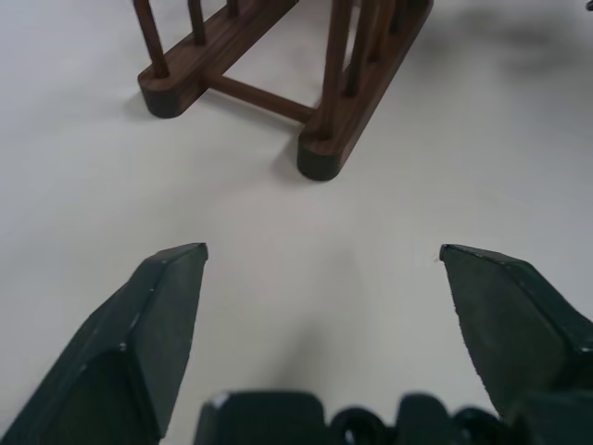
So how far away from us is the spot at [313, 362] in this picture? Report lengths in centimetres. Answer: 12.6 centimetres
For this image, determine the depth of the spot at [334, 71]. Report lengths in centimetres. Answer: 14.7 centimetres
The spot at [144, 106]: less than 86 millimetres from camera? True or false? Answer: false
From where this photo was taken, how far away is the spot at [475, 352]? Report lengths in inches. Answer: 3.3 inches
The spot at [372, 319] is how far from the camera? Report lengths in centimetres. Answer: 13.5 centimetres
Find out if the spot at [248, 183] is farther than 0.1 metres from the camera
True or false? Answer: true
